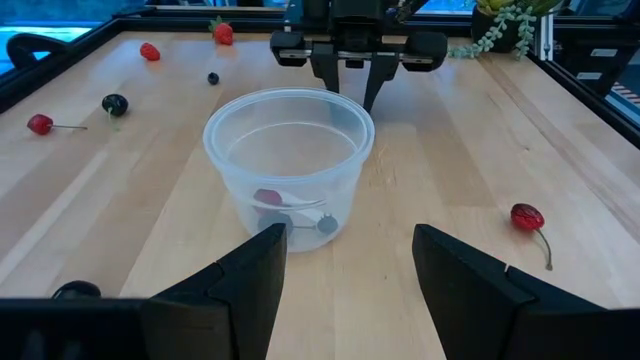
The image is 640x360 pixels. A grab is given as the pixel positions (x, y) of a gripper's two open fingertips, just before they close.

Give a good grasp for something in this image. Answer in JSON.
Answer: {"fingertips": [[490, 214], [556, 231]]}

